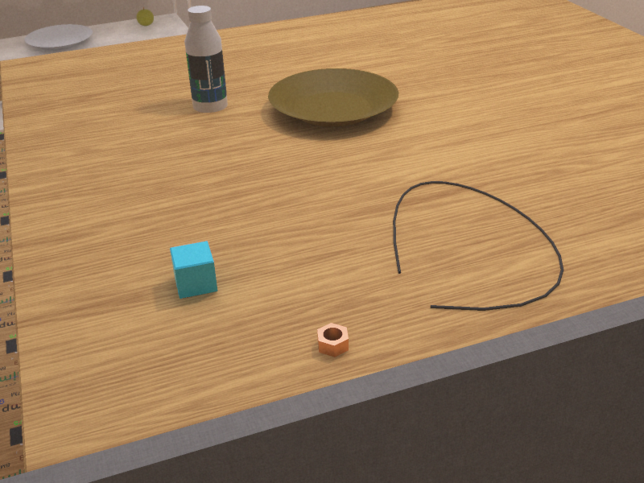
[request] Estimate depth: the plate at pixel (333, 96). Measure in cm. Return JSON.
[reply] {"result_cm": 109.3}
[request] If I'm looking through this camera, how far away is the block at pixel (193, 270), in cm? Return JSON.
[reply] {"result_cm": 71.3}
[request] What's the distance from my viewpoint to the bottle at pixel (205, 62), in cm? Return JSON.
[reply] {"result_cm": 102.6}
[request] How far into the scene is the point at (367, 111), counting from the camera, in cm? Return JSON.
[reply] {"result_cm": 104.9}
[request] What's the camera depth reading for the point at (216, 39), in cm? Return JSON.
[reply] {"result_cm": 102.1}
[request] dist the block at pixel (193, 270) to the plate at pixel (333, 96), in cm? Return JSON.
[reply] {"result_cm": 46.7}
